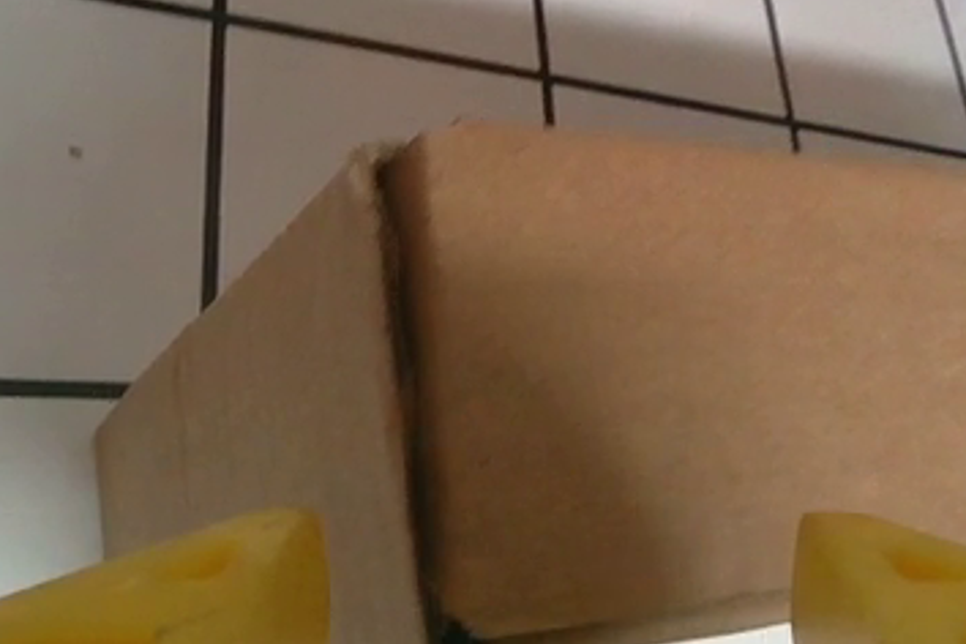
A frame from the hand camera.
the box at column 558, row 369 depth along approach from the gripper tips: 1.6 cm
